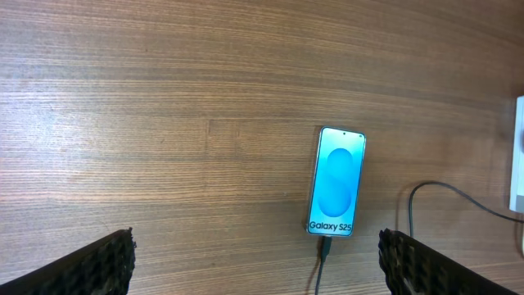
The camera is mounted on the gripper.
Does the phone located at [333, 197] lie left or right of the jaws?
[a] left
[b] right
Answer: b
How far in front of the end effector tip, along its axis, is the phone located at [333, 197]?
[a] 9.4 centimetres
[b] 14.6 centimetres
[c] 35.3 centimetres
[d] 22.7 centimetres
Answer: d
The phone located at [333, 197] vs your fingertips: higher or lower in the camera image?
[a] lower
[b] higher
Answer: b
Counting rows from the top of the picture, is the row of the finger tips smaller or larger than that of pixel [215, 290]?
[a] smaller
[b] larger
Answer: a
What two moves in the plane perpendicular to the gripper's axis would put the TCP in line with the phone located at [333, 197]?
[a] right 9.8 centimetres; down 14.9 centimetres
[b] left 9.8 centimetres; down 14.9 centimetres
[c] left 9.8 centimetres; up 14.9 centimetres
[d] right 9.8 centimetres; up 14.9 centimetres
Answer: a
